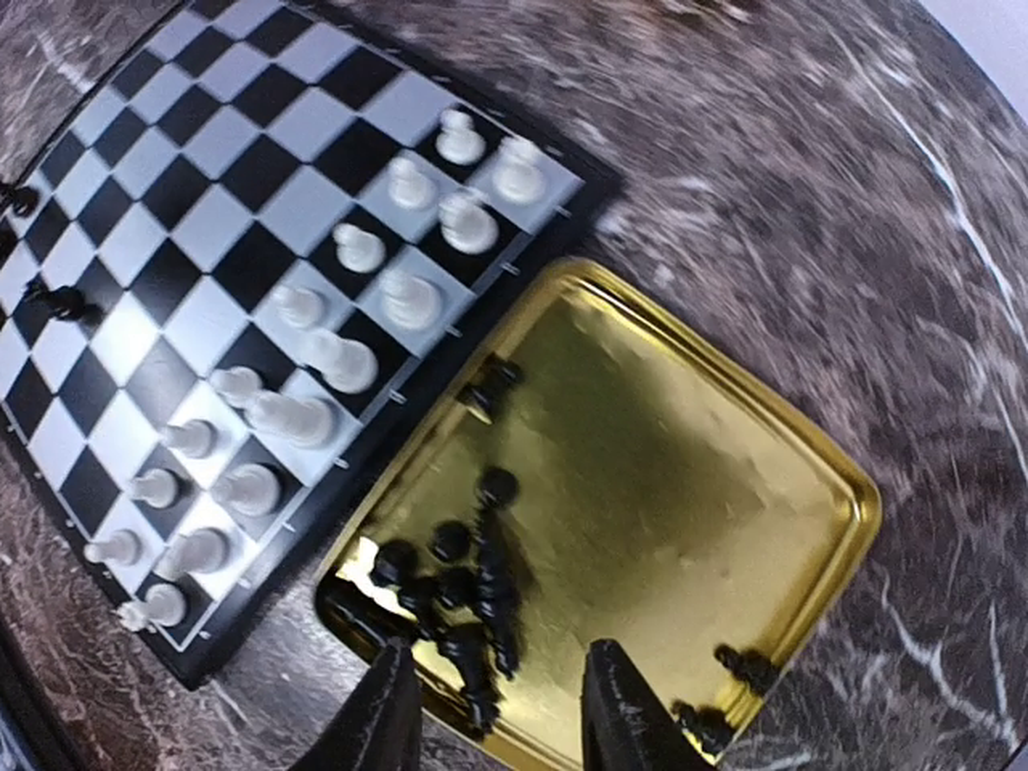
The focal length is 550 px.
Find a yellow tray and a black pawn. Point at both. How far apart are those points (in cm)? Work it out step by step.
Yellow tray: at (686, 518), depth ≈ 20.3 cm
Black pawn: at (452, 538), depth ≈ 20.0 cm
Offset in the image plane ≈ 9.1 cm
Depth offset = 20.3 − 20.0 = 0.3 cm
Straight-line distance = √(offset in the image plane² + depth offset²) = √(9.1² + 0.3²) = 9.1 cm
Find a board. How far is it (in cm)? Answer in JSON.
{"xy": [244, 132], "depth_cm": 21.6}
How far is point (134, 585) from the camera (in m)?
0.188
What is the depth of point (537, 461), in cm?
20.7
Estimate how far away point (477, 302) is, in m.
0.201
